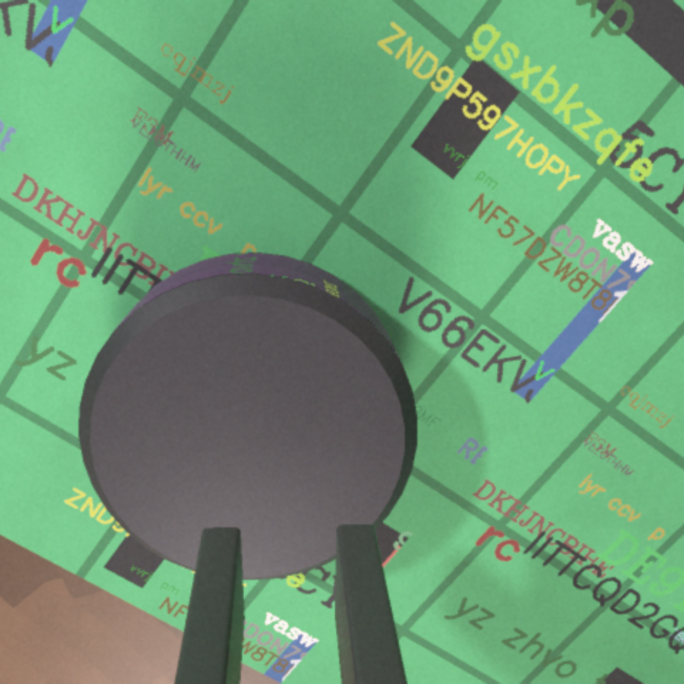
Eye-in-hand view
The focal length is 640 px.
[request] how far the can seen at (248,413) from gripper fingers
a. 2.0 cm
b. 4.2 cm
[reply] b
[request] In the approach direction, what's the distance between the fingertips and pixel (421,345)?
a. 7.3 cm
b. 15.5 cm
[reply] a
[request] How much should the hand move in the plane normal to the approach direction to point right at pixel (421,345)?
a. left by 3.9 cm, up by 1.8 cm
b. right by 3.9 cm, up by 1.8 cm
[reply] b
[request] Need to align with pixel (10,173): what's my horizontal and vertical correction?
a. left by 7.2 cm, down by 6.7 cm
b. right by 7.2 cm, up by 6.7 cm
c. right by 7.2 cm, down by 6.7 cm
d. left by 7.2 cm, up by 6.7 cm
[reply] d
[request] What forward distance along the tool axis separates the fingertips from pixel (10,173)?
a. 7.6 cm
b. 4.8 cm
[reply] a
